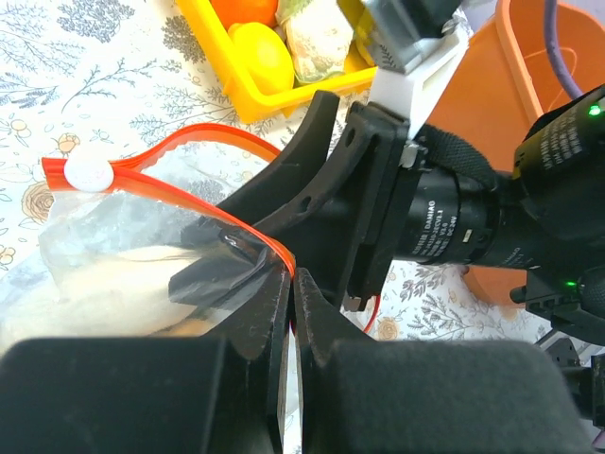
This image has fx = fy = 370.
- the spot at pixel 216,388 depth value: 3.1 cm.
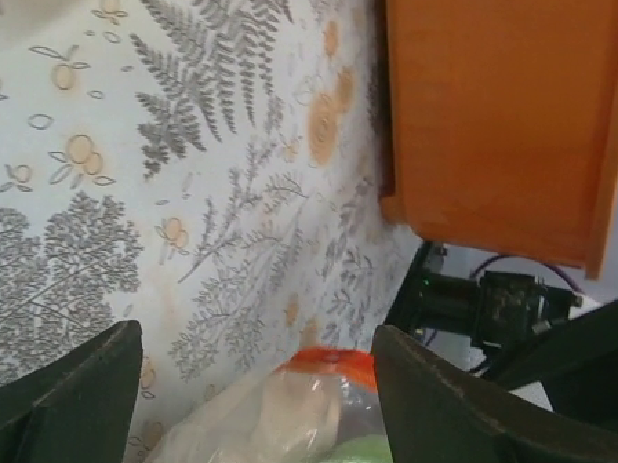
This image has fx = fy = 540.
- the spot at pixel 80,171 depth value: 18.4 cm.
